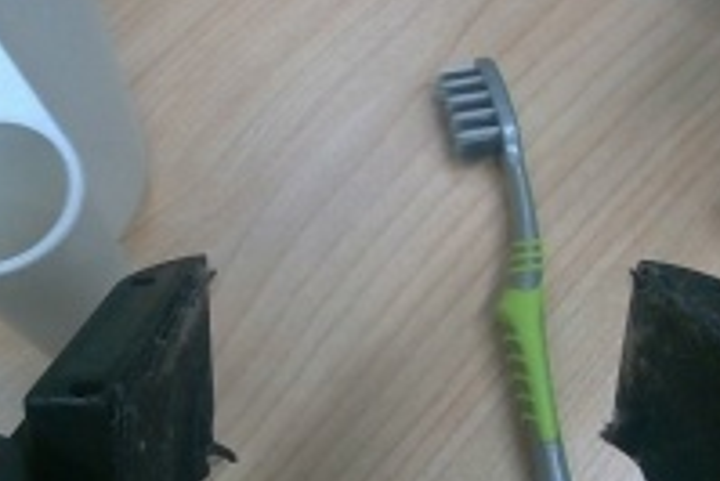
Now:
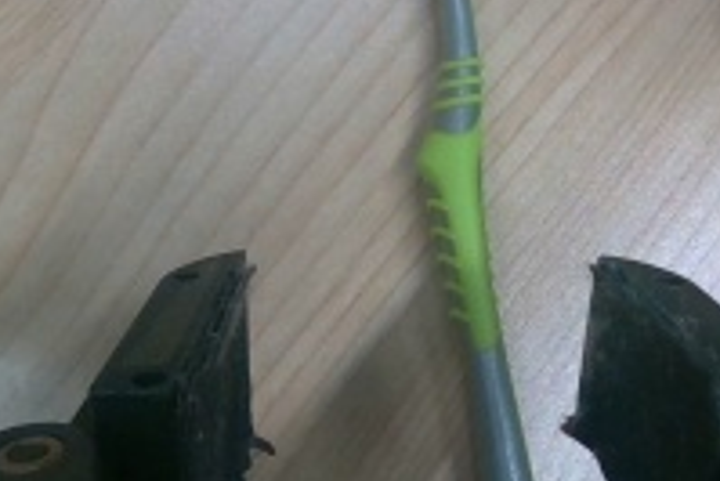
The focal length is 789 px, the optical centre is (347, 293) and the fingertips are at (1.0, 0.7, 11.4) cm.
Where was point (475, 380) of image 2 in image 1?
[541, 464]
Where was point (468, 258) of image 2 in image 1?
[536, 376]
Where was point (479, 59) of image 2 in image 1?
[540, 240]
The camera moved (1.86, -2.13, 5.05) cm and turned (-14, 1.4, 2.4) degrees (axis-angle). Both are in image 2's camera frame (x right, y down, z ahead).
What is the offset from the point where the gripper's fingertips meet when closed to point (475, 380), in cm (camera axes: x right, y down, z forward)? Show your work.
In image 1: (541, 464)
Lens distortion: small
Corrected for the turn = (541, 464) rotated by (14, -1.4, -2.4) degrees = (520, 261)
Disparity in y = 261 − 380 = -119 px
Pixels from centre = 261 − 293 = -32 px
Depth = (focal length × move down − pixels from centre × move ahead) / disparity = (789 × (-2.13) − (-32) × 5.05) / (-119) = (-1680.57 − (-161.6)) / (-119) = -1518.97 / (-119) = 12.8 cm
Right of the camera = (x − centre x) × depth / focal length = (475 − 347) × 12.8 / 789 = 2.1 cm
Down from the camera = (y − centre y) × depth / focal length = (380 − 293) × 12.8 / 789 = 1.4 cm
Offset = (right, down, depth) − fingertips = (2.1, 1.4, 12.8) − (1.0, 0.7, 11.4) = (1.1, 0.7, 1.4) cm
Between the fingers? maybe
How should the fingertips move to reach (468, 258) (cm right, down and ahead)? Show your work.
In image 1: (536, 376)
Lens distortion: small
Corrected for the turn = (536, 376) rotated by (14, -1.4, -2.4) degrees = (516, 175)
Disparity in y = 175 − 258 = -83 px
Pixels from centre = 175 − 293 = -118 px
Depth = (focal length × move down − pixels from centre × move ahead) / disparity = (789 × (-2.13) − (-118) × 5.05) / (-83) = (-1680.57 − (-595.9)) / (-83) = -1084.67 / (-83) = 13.1 cm
Right of the camera = (x − centre x) × depth / focal length = (468 − 347) × 13.1 / 789 = 2.0 cm
Down from the camera = (y − centre y) × depth / focal length = (258 − 293) × 13.1 / 789 = -0.6 cm
Offset = (right, down, depth) − fingertips = (2.0, -0.6, 13.1) − (1.0, 0.7, 11.4) = (1.0, -1.3, 1.7) cm
Between the fingers? no
